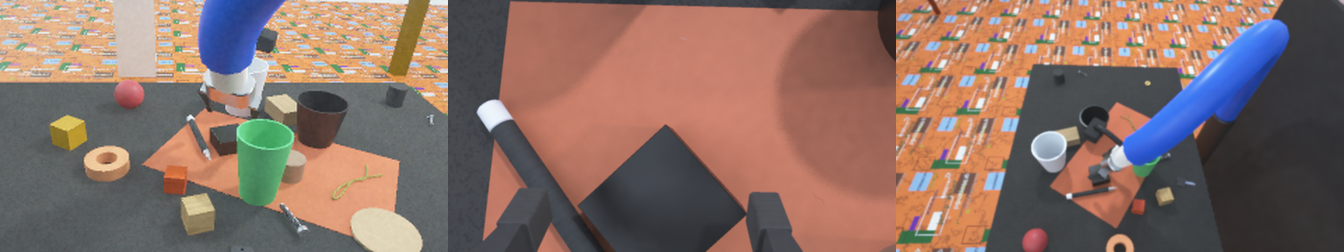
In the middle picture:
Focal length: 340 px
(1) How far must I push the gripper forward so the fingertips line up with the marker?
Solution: 1.8 inches.
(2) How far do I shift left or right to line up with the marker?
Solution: Should be 2.3 inches to the left.
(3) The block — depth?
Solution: About 5.7 inches from the camera.
